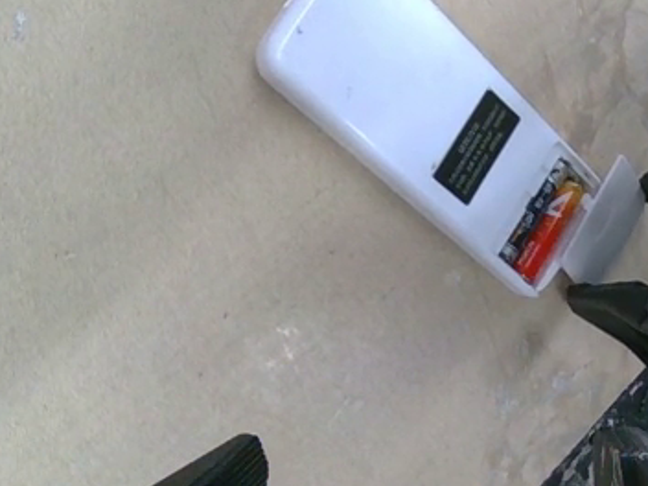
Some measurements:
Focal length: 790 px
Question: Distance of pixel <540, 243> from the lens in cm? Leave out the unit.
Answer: 28.4

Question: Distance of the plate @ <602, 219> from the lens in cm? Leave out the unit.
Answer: 28.9

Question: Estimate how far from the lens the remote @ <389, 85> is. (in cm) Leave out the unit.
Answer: 25.3

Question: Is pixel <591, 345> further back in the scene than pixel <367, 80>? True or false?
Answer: true

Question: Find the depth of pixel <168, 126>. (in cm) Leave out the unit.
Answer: 24.7

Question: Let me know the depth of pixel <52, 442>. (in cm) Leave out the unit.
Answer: 24.1

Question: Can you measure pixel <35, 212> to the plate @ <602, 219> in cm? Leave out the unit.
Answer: 19.0

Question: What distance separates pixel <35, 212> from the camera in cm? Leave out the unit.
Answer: 23.6

